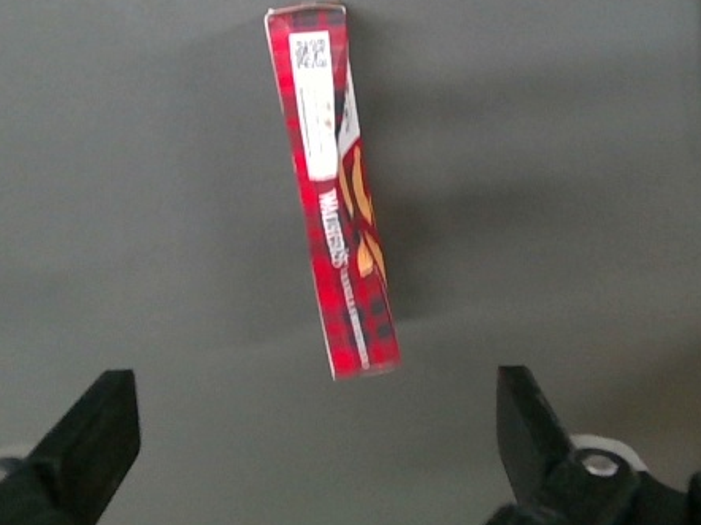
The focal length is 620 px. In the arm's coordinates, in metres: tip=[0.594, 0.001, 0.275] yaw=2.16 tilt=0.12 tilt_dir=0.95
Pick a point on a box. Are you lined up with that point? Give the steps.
Box: pixel (338, 213)
Going straight down, the gripper lands at: (319, 189)
Offset right in the picture ≈ 0.010 m
Offset up in the picture ≈ -0.014 m
Picture right, in the arm's axes = (cos(yaw), sin(yaw)) = (cos(2.16), sin(2.16)) = (-0.556, 0.831)
Picture up, in the arm's axes = (-sin(yaw), cos(yaw)) = (-0.831, -0.556)
Move = offset right · picture right + offset up · picture up = 0.010 · (-0.556, 0.831) + (-0.014) · (-0.831, -0.556) = (0.006, 0.016) m
Target = tip + move = (0.594, 0.001) + (0.006, 0.016) = (0.600, 0.017) m
Distance to move = √(0.006² + 0.016²) = 0.017 m
Lined up (within 0.02 m)? 0.017 < 0.02, so yes
